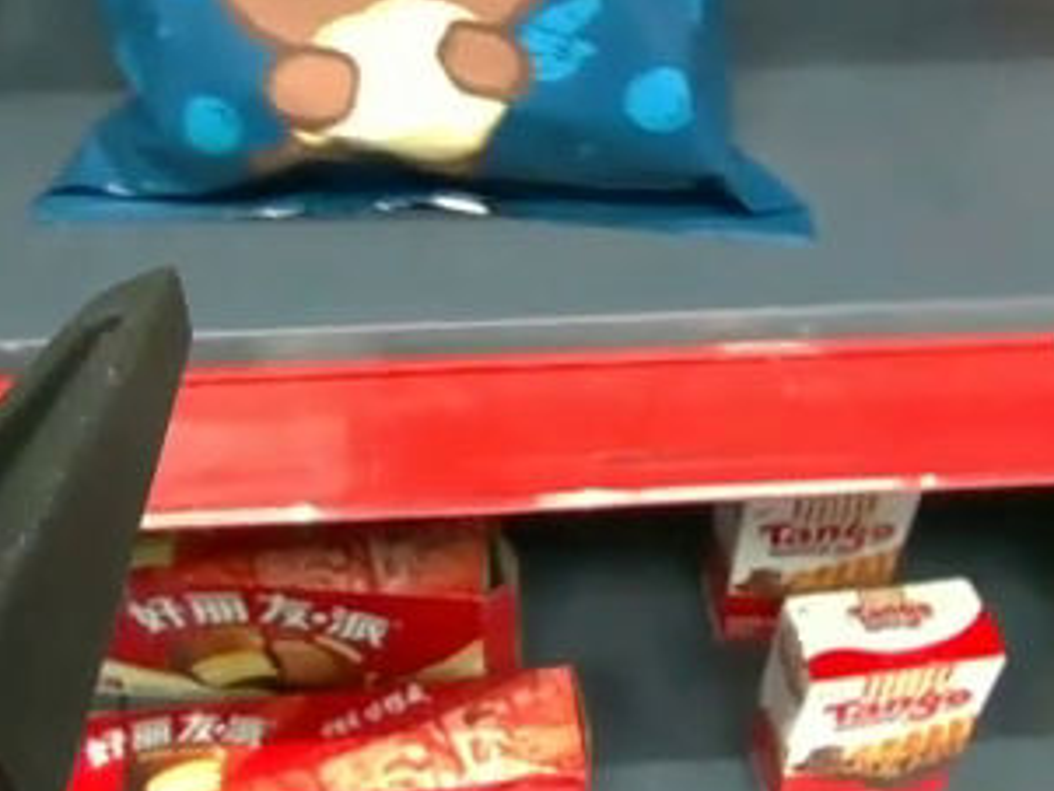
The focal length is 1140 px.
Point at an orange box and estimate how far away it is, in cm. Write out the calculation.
Position in the image: (887, 659)
Opposite edges: (762, 710), (992, 684)
Apparent size = √((992 - 762)² + (710 - 684)²) = 231 px
Physical size ≈ 11.4 cm
Distance from the camera = focal length · physical size / apparent size = 1140 · 11.4 / 231 = 56.3 cm
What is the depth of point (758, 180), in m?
0.33
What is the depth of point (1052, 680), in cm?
68.1
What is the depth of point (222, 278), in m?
0.30
